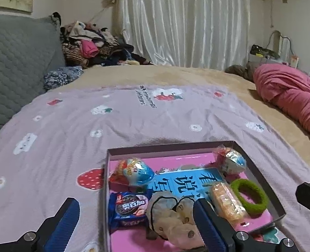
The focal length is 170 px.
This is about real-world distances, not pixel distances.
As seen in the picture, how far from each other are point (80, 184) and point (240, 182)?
0.306 m

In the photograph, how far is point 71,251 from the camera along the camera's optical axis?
0.570 feet

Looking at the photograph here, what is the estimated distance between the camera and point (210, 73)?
1334mm

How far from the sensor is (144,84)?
3.005 feet

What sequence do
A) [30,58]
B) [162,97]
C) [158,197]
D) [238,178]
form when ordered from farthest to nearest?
[30,58] → [162,97] → [238,178] → [158,197]

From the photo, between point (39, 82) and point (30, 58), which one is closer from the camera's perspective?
point (30, 58)

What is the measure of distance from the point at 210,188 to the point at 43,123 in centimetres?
50.9

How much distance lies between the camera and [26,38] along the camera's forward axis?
0.757 meters

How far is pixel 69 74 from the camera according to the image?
3.332ft

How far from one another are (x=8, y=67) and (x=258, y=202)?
1046 mm

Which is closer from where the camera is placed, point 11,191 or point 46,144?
point 11,191

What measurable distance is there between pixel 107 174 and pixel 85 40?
162.4 cm

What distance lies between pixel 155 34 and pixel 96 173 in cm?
231.7

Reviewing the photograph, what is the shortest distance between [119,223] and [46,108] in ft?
1.817

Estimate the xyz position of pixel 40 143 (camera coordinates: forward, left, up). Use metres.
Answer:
(0.387, 0.299, -0.035)

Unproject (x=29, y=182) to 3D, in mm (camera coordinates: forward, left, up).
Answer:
(270, 252, -105)

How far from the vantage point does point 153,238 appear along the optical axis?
0.214 metres

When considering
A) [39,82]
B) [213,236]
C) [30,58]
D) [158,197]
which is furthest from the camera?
[39,82]

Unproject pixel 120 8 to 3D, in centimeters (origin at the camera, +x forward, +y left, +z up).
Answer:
(198.8, 41.3, 165.5)

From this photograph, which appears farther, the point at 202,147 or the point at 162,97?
the point at 162,97

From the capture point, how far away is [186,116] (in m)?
0.538

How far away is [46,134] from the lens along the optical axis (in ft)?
1.391

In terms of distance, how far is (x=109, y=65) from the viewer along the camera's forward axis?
1585 millimetres
